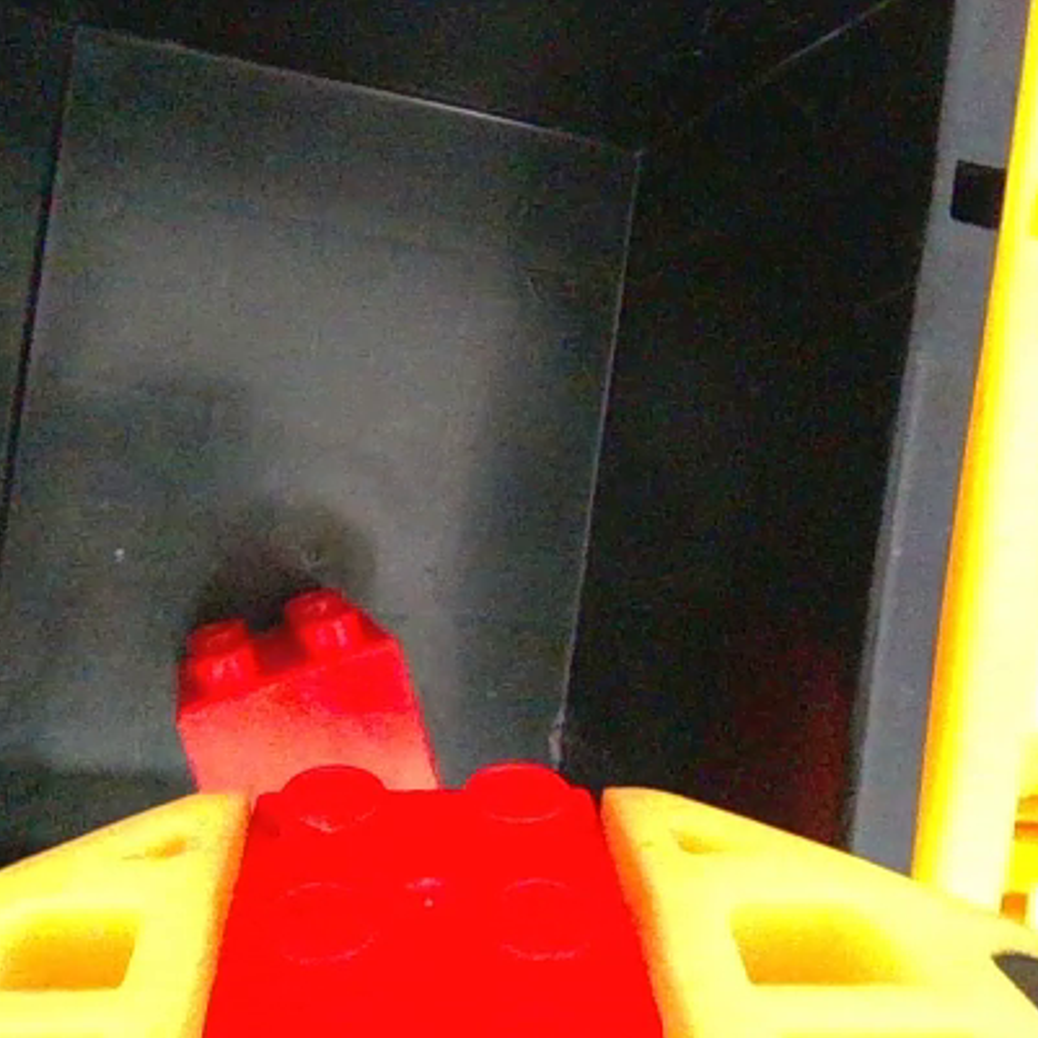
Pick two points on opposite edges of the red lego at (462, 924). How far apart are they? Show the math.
Real size ≈ 2.7 cm
Edge pixels: (226, 924), (632, 924)
Apparent size = 632 - 226 = 406 px
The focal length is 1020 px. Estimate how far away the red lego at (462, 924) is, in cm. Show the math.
Depth = focal length * real size / apparent size = 1020 * 2.7 / 406 = 6.8 cm
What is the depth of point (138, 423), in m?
0.164
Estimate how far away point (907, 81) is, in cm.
11.7
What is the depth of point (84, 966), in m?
0.064
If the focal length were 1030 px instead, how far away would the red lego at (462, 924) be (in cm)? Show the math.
Depth = focal length * real size / apparent size = 1030 * 2.7 / 406 = 6.8 cm
